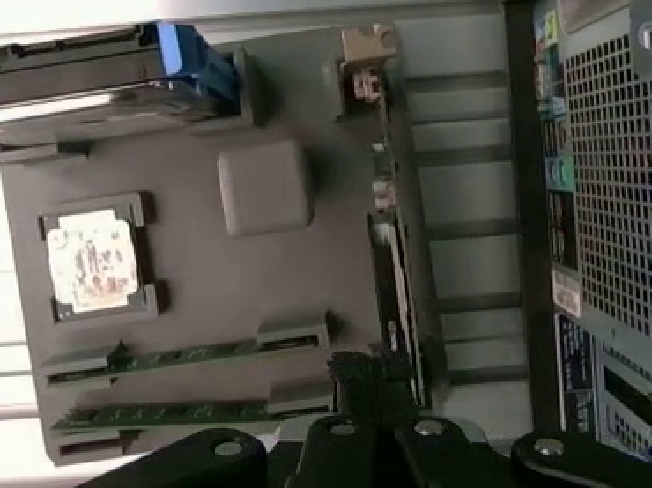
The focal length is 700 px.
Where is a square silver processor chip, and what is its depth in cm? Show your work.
Pixel: (94, 265)
Edges: (84, 214), (100, 308)
Apparent span = √((100 − 84)² + (308 − 214)²) = 95 px
Real span ≈ 4.8 cm
Distance = focal length × real span ÷ apparent span = 700 × 4.8 ÷ 95 = 35.4 cm
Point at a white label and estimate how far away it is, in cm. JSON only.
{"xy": [568, 288], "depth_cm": 33.4}
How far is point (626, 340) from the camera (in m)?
0.271
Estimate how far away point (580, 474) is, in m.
0.093
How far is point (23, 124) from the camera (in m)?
0.234
